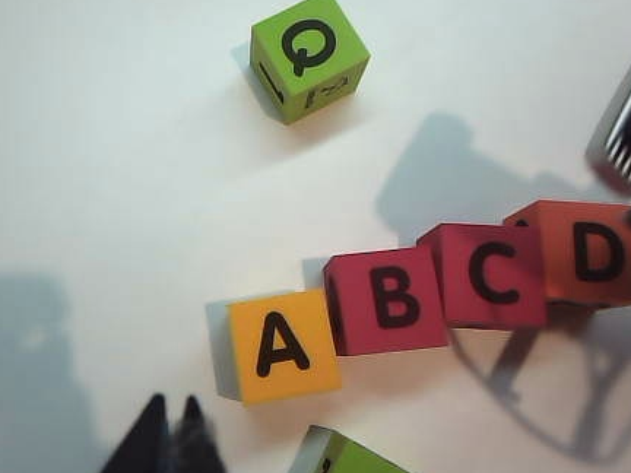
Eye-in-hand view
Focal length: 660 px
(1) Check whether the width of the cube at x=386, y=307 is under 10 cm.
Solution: Yes.
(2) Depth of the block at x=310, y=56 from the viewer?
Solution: Maybe 37.8 cm.
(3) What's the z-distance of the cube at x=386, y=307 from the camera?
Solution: That's 33.7 cm.
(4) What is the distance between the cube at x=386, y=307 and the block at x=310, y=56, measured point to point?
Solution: My estimate is 14.4 cm.
